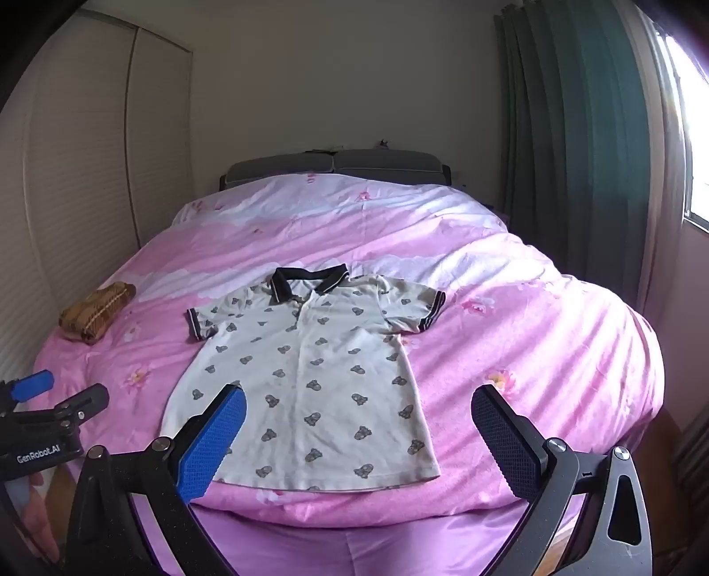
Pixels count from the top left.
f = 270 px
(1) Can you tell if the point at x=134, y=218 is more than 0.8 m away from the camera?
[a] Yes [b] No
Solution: a
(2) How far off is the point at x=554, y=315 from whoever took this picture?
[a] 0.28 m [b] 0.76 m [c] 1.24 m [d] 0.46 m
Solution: d
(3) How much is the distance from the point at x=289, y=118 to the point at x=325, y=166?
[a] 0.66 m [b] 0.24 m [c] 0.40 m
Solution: a
